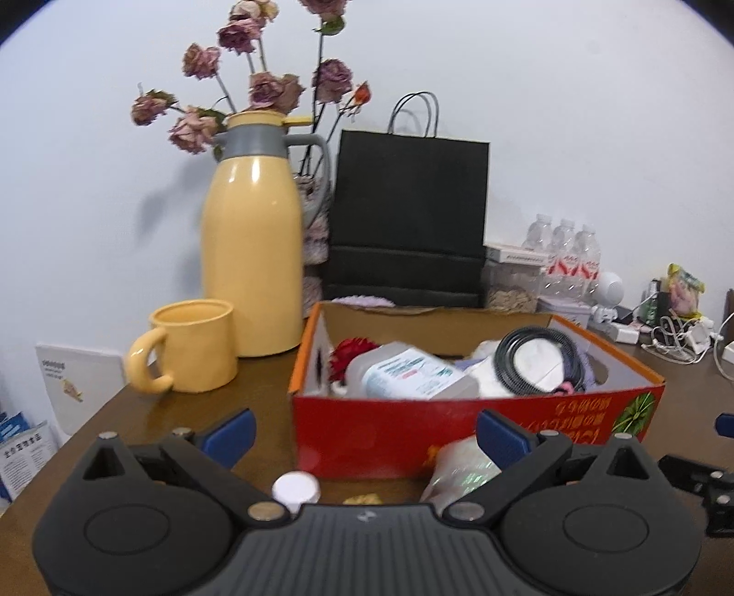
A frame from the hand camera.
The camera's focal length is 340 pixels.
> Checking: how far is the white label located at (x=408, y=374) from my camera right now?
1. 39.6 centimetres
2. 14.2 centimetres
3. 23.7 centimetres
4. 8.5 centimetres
3. 23.7 centimetres
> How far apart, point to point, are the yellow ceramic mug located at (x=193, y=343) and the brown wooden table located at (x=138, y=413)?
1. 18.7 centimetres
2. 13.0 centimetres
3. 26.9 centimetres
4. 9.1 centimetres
4. 9.1 centimetres
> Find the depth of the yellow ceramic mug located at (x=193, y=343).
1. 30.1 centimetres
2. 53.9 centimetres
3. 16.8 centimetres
1. 30.1 centimetres
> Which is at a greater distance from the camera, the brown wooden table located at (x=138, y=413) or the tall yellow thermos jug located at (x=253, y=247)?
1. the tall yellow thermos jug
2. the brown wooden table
1. the tall yellow thermos jug
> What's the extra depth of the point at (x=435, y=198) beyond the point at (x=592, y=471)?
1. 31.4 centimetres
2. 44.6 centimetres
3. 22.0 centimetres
2. 44.6 centimetres
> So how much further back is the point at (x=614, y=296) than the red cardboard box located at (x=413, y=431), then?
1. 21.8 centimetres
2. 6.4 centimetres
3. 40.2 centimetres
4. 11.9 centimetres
3. 40.2 centimetres
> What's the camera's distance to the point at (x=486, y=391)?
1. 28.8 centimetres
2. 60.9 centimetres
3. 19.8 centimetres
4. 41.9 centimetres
1. 28.8 centimetres
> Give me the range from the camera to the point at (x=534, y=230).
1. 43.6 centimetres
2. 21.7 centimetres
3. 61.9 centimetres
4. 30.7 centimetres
3. 61.9 centimetres
